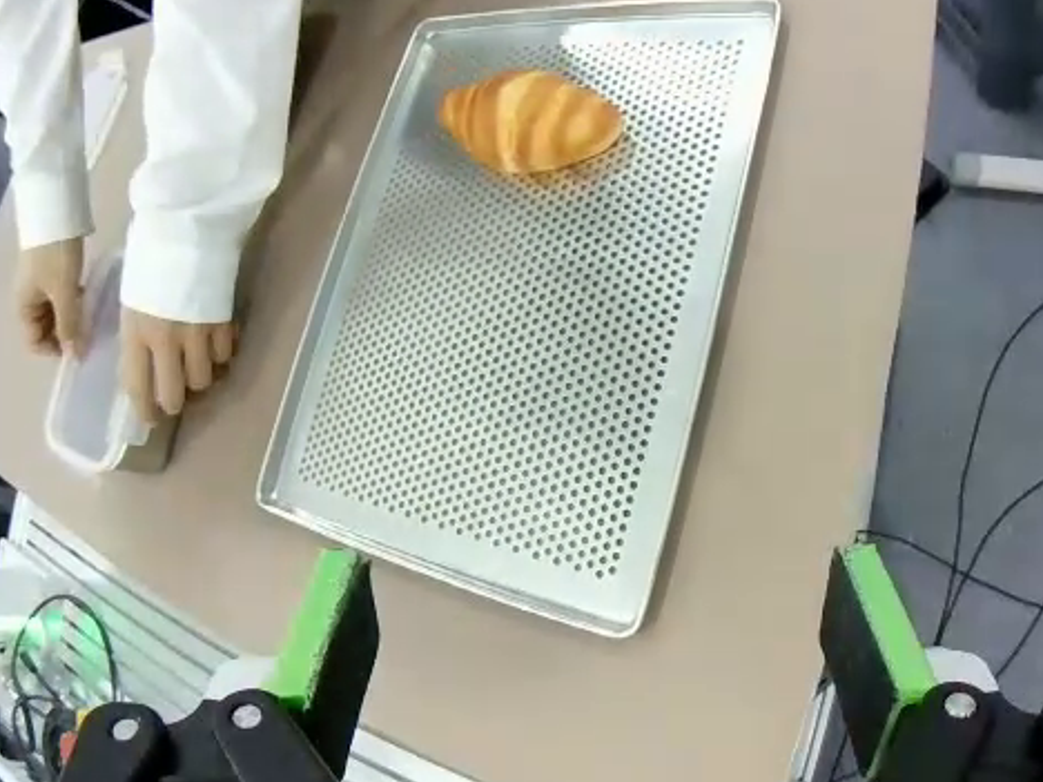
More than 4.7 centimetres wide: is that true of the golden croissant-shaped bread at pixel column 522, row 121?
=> yes
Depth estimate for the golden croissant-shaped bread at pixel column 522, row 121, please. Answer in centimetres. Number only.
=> 50.2
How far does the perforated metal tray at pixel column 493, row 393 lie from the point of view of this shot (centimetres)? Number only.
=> 50.1
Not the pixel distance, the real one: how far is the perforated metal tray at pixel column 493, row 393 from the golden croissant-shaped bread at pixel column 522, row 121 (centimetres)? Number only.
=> 17.4
